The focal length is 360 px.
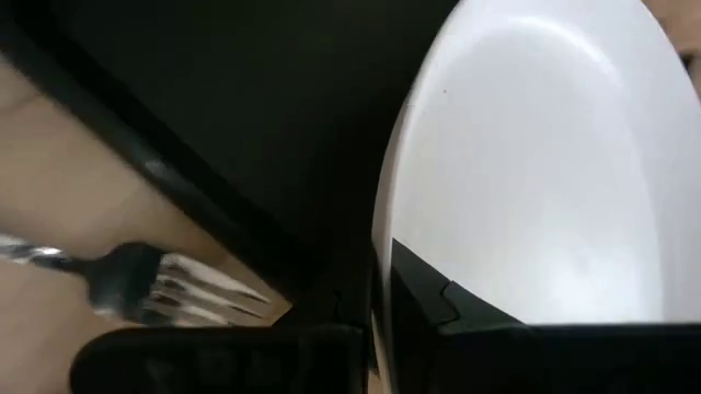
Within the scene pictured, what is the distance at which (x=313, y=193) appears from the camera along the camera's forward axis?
0.16 meters

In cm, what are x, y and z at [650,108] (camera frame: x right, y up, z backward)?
(16.1, 4.8, -18.8)

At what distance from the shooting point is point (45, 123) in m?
0.12

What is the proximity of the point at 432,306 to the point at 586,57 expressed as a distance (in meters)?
0.17

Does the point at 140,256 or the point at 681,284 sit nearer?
the point at 140,256

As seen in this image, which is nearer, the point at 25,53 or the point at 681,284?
the point at 25,53

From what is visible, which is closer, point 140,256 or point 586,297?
point 140,256

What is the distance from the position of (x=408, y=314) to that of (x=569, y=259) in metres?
0.13

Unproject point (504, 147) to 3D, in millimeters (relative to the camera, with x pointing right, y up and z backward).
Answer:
(65, 21, -147)

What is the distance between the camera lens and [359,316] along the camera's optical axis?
6.2 centimetres

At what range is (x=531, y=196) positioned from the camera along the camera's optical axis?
15.5 centimetres

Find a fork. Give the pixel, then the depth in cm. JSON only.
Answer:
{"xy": [142, 286], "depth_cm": 13.1}

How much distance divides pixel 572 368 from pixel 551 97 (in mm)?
159

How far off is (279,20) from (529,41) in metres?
0.11

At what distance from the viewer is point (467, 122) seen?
13.6 centimetres

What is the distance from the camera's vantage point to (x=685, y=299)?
0.634ft

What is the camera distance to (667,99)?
0.613 ft

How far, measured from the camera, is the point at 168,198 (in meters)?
0.14
